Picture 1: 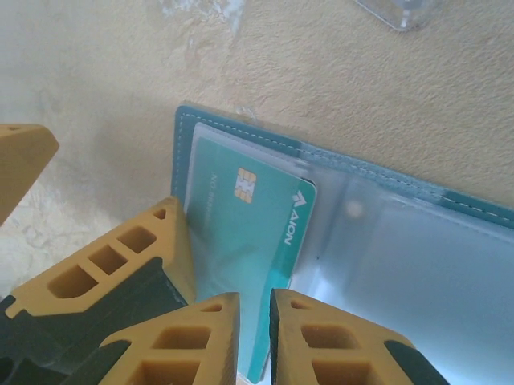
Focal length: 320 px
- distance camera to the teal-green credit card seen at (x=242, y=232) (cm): 12.3
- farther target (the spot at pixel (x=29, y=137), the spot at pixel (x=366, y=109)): spot at pixel (x=29, y=137)
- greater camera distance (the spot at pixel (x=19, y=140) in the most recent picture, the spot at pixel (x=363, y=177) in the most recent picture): spot at pixel (x=19, y=140) in the most recent picture
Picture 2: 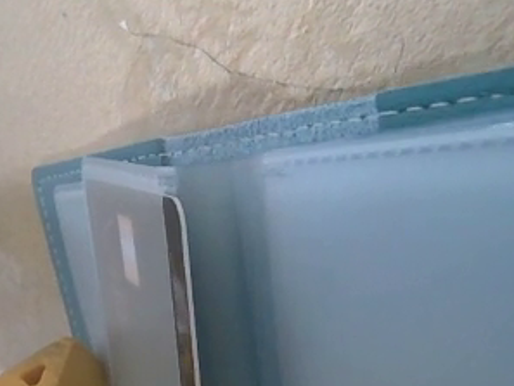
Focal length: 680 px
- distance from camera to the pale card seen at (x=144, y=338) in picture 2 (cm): 12.3
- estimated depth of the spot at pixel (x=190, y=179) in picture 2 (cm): 10.4
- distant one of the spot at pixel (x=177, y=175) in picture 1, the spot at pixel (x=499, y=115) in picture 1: spot at pixel (x=177, y=175) in picture 1
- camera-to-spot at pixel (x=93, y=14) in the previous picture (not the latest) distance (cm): 15.0
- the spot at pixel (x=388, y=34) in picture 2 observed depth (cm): 7.9
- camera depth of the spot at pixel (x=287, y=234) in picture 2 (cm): 9.5
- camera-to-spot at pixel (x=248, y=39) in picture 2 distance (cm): 9.6
